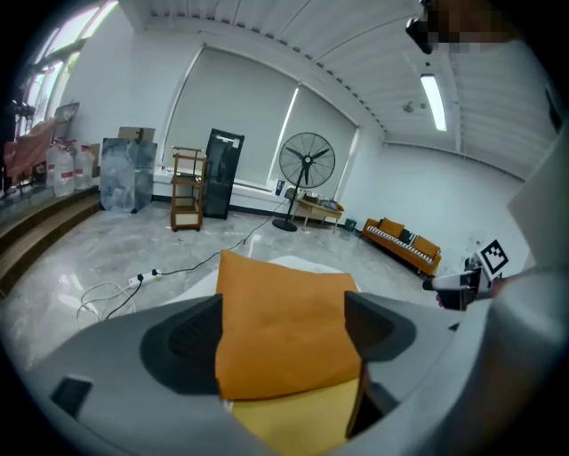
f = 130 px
Prompt: What's the depth to the point at (x=310, y=120)?
Response: The point at (x=310, y=120) appears at a camera distance of 2.2 m.

Prompt: What's the distance from my viewpoint to the point at (x=199, y=256)?
Response: Along the camera's viewing axis, the point at (x=199, y=256) is 0.9 m out.

Prompt: how far away is the point at (x=350, y=131) from the point at (x=294, y=195)
Response: Straight-line distance, the point at (x=294, y=195) to the point at (x=350, y=131): 2.4 m.

Prompt: depth of the point at (x=364, y=198) relative to the point at (x=294, y=195), how much more
Response: The additional distance from the camera to the point at (x=364, y=198), beyond the point at (x=294, y=195), is 1.4 m.

Prompt: Estimate how far from the lens the point at (x=350, y=131) is.
Response: The range from the camera to the point at (x=350, y=131) is 2.6 m.

Prompt: For this image, determine the depth of the point at (x=351, y=129).
Response: The range from the camera to the point at (x=351, y=129) is 2.6 m.

